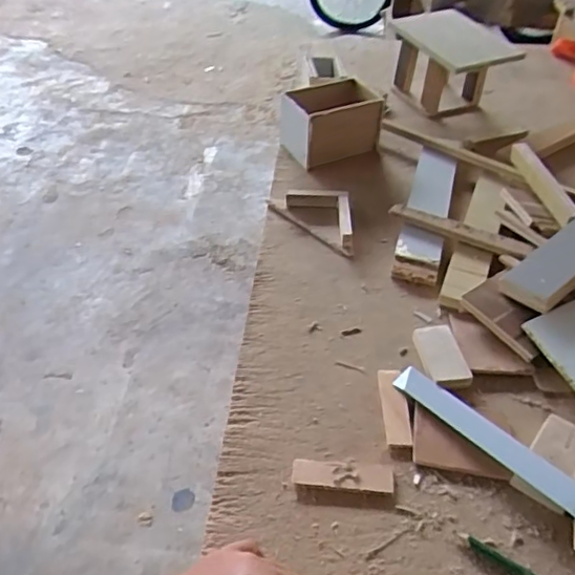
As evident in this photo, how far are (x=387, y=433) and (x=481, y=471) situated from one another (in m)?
0.07

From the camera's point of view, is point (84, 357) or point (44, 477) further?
point (84, 357)

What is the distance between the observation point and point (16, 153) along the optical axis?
2171 mm

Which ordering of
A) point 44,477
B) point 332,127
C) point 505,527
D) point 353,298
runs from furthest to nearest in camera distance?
point 44,477 → point 332,127 → point 353,298 → point 505,527

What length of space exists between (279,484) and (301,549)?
0.165ft

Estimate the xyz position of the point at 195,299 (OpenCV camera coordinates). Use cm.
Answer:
(-26.0, 3.4, 166.1)

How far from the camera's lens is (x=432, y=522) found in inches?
16.31

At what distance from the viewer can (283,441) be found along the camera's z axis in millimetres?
463

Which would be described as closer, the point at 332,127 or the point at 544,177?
the point at 544,177

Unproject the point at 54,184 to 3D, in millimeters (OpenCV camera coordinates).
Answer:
(-806, -357, 2029)

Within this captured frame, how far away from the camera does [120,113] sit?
8.045 ft

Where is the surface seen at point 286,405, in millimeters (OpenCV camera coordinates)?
(0, 98, 488)

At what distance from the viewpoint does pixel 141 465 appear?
1.30 m

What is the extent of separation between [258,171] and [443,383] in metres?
1.70

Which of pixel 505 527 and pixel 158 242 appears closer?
pixel 505 527

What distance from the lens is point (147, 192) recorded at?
204.8 centimetres

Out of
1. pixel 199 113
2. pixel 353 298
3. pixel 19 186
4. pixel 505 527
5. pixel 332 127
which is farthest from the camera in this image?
pixel 199 113

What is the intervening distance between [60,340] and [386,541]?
1.33 meters

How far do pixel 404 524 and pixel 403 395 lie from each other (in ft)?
0.35

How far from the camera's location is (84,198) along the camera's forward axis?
2006 millimetres

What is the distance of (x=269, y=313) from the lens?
1.849ft

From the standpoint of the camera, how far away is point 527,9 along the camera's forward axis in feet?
5.43

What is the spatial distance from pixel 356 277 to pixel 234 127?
1.90 meters
